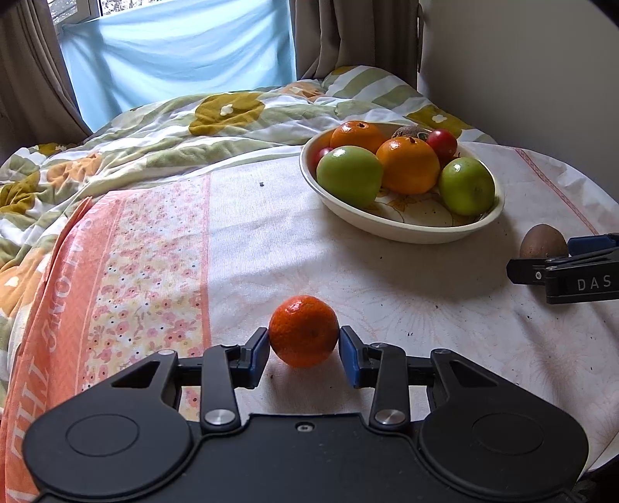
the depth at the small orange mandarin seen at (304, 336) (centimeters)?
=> I'd estimate 13.5 centimeters.
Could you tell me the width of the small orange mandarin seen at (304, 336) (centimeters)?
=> 3.6 centimeters, roughly.
